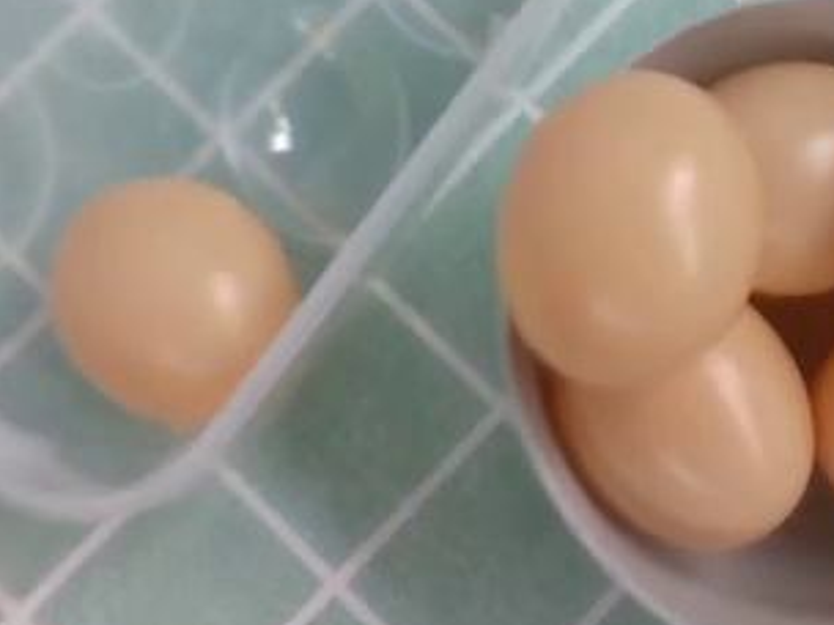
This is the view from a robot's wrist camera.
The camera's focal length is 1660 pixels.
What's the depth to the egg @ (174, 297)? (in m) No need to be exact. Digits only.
0.28
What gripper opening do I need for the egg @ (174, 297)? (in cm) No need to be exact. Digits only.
4
